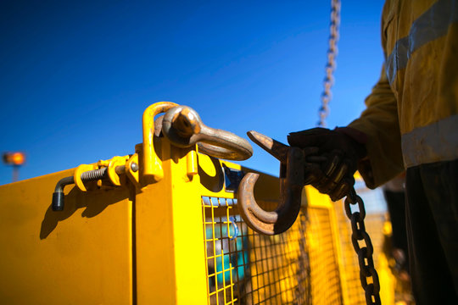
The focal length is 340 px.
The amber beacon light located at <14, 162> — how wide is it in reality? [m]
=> ~0.166 m.
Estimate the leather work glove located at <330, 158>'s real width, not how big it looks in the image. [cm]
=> ~11.2 cm.
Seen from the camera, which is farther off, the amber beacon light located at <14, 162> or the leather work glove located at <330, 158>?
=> The amber beacon light.
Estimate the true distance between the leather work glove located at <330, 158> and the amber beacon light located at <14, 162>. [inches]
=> ~115.8 in.
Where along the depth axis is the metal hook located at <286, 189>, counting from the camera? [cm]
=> ~46.0 cm.
